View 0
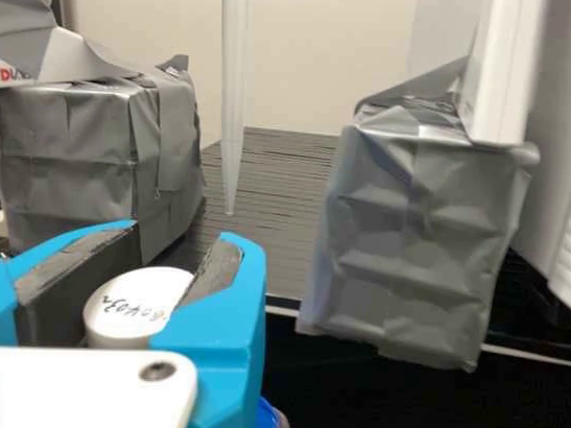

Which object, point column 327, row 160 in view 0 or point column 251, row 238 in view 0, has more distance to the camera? Point column 327, row 160 in view 0 is further away.
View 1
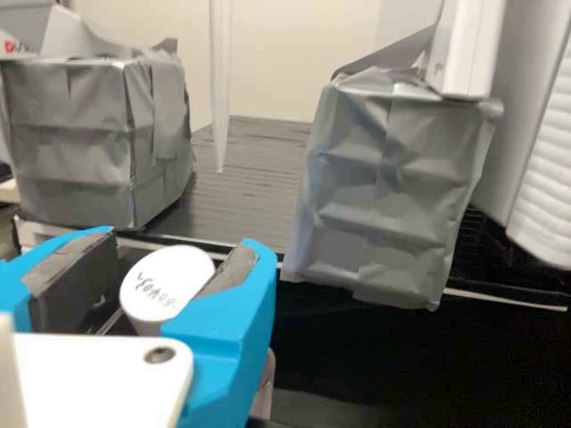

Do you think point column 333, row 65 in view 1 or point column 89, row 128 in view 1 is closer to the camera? Point column 89, row 128 in view 1 is closer to the camera.
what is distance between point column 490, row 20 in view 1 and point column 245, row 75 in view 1 Roughly 642 mm.
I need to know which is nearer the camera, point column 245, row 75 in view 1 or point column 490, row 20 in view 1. Point column 490, row 20 in view 1, by the look of it.
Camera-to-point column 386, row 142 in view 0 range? 202 mm, roughly.
